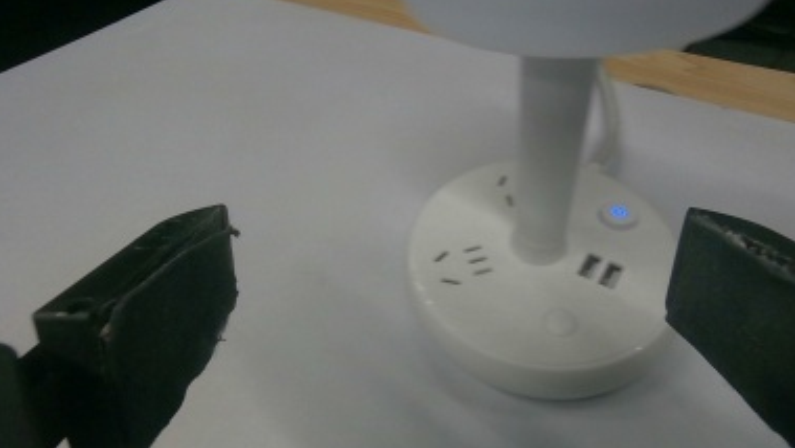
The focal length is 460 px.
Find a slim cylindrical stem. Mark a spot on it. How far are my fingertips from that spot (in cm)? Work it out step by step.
Where the fingertips would meet: pixel (439, 225), depth ~ 11.2 cm
Slim cylindrical stem: pixel (551, 151), depth ~ 15.2 cm
Ahead = object depth - fingertip depth = 15.2 - 11.2 = 4.0 cm
Right of the fingertips ~ 4.1 cm
Down from the fingertips ~ -2.2 cm
Straight-line distance = sqrt(ahead**2 + right**2 + down**2) = sqrt(4.0**2 + 4.1**2 + (-2.2)**2) = 6.1 cm
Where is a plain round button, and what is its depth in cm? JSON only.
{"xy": [561, 323], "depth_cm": 17.1}
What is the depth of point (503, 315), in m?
0.177
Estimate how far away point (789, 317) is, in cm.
6.5
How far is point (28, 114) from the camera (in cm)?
39.6
